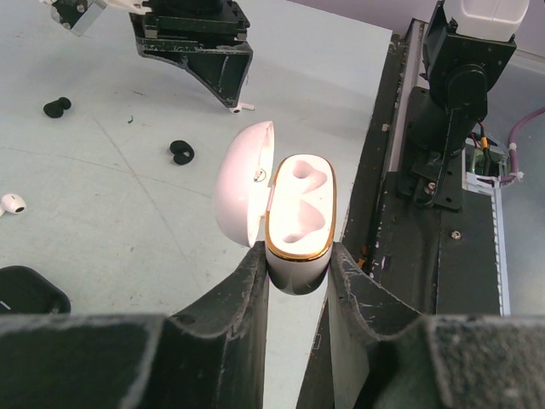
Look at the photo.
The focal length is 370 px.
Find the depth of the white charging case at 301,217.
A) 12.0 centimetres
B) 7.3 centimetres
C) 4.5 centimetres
A
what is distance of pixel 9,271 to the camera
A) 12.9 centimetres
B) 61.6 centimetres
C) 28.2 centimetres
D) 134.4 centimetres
C
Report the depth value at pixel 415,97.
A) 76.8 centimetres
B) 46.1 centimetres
B
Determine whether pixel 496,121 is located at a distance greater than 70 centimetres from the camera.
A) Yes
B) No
B
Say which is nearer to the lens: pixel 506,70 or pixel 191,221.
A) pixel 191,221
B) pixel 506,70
A
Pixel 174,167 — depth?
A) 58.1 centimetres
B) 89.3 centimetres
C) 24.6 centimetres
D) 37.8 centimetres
D
